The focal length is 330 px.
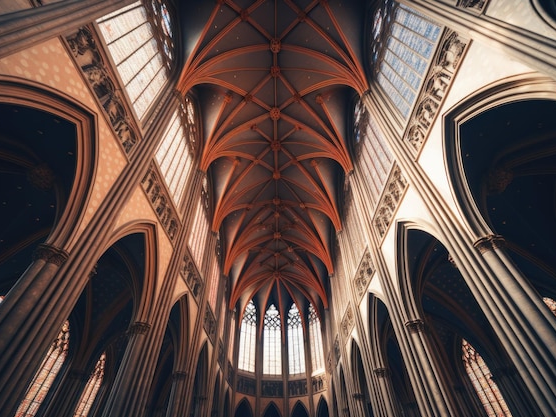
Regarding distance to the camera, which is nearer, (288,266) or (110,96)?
(110,96)

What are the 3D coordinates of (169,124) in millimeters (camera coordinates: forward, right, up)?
(12565, -4209, 3254)

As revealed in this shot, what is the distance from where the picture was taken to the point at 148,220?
393 inches

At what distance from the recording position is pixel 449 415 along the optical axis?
24.9 feet

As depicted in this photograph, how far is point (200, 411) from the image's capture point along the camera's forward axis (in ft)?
47.5

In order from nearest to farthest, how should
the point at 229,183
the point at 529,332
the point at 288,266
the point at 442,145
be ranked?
the point at 529,332
the point at 442,145
the point at 229,183
the point at 288,266

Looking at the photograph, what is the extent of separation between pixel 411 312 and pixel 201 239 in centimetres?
1052

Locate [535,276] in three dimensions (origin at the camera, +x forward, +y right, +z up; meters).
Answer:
(11.49, 8.99, -2.38)

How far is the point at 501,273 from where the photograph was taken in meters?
6.05

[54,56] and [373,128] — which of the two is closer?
[54,56]

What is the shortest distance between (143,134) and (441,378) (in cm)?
1060

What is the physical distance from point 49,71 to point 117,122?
2.34 meters

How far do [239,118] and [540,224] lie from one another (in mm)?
13936

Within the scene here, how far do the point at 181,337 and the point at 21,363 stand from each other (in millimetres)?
8437

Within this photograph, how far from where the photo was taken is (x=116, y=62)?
9.10 metres

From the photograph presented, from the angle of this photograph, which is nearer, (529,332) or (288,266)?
(529,332)

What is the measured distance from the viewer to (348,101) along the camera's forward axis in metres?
17.5

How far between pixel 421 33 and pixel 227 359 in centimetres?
1977

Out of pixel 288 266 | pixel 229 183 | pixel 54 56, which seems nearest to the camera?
pixel 54 56

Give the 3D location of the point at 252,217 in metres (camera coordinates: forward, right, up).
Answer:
(22.74, -1.79, -0.63)

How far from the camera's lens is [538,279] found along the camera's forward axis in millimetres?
11500

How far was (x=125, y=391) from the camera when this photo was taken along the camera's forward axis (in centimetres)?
833

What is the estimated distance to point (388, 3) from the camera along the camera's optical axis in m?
12.6
